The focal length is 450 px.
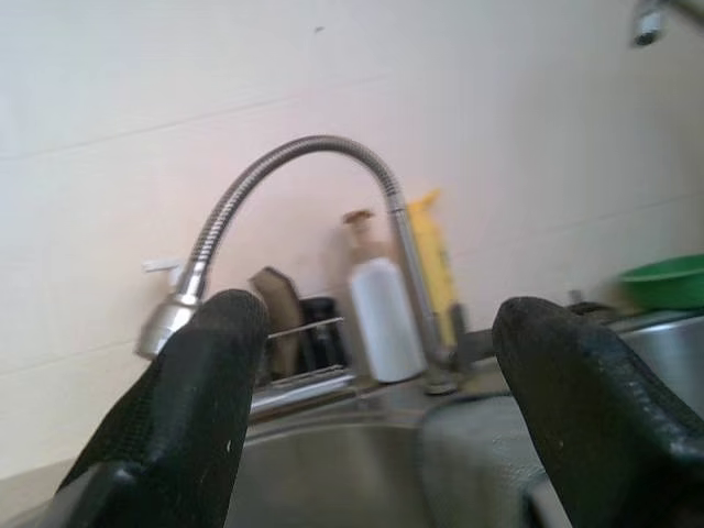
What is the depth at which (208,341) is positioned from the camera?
0.235ft

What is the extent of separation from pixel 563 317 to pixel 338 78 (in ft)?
1.754

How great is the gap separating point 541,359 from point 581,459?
0.71 inches

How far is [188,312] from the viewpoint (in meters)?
0.285

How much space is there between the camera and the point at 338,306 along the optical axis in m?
0.528

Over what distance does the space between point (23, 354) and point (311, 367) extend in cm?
33.2

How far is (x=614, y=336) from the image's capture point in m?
0.071

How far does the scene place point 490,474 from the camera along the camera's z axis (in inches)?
10.76

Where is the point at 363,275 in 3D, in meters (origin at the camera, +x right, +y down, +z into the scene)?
(0.012, 0.012, 0.484)

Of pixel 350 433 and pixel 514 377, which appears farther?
pixel 350 433

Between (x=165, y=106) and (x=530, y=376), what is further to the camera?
(x=165, y=106)

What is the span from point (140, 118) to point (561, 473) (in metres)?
0.577

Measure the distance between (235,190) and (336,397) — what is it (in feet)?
0.810

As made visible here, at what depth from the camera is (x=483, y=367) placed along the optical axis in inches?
17.89

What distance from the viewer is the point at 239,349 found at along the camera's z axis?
0.259 ft

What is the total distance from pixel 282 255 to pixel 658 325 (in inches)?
16.42

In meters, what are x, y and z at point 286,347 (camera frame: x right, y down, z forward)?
(-0.069, 0.086, 0.470)

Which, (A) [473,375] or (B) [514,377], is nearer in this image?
(B) [514,377]

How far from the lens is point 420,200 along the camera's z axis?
0.525m

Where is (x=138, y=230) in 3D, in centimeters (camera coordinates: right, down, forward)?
(-25.0, -4.0, 52.1)

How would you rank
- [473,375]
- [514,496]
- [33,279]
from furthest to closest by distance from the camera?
[33,279] > [473,375] > [514,496]

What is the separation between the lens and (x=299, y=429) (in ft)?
1.420

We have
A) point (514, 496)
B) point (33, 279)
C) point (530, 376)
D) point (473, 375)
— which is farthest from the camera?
point (33, 279)
